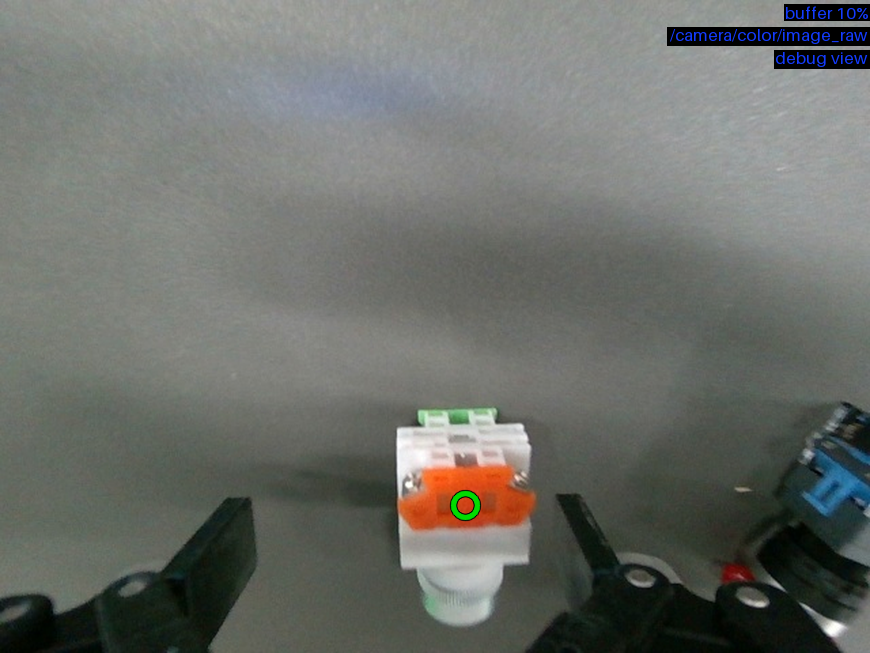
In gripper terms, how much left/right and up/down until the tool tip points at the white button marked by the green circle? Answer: 17 millimeters to the right; 19 millimeters up.
